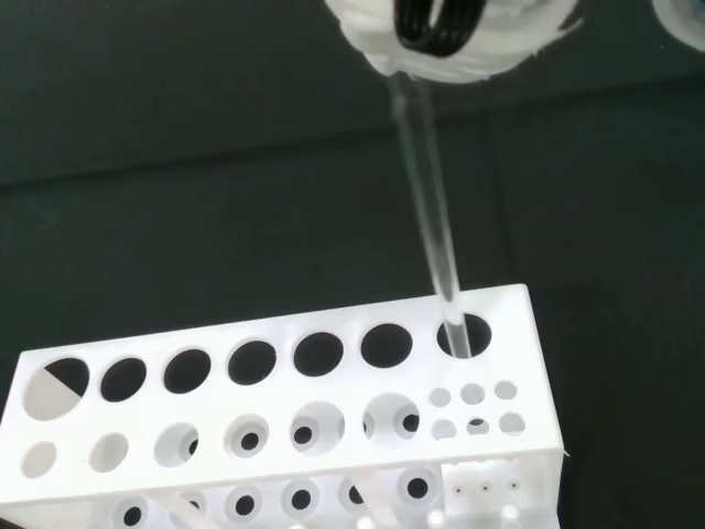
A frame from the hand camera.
**Is the point at column 625, row 397 nearer the camera than the point at column 150, row 401, or is it the reverse?**
The point at column 150, row 401.

**Am I right that the point at column 532, row 365 is closer to the camera than the point at column 281, row 94, or not?**
Yes.

**Camera-to-white test tube rack at column 277, row 423 range? (Unit: cm) A rough figure will do.**
About 27 centimeters.

**What's the camera's distance to the point at column 267, row 93? (Unit: cm) A rough figure will do.**
About 54 centimeters.

**how far is the point at column 532, row 365 from the white test tube rack at column 277, row 423 in real life
(Unit: cm) A rough figure will do.**
About 10 centimeters.

**I'm trying to figure out if the point at column 29, row 413 or the point at column 549, row 114 is closer to the camera. Which?**
The point at column 29, row 413.

**How far off is the point at column 29, row 413 from the point at column 150, row 401? (Unit: cm) A rough figure will do.**
About 6 centimeters.

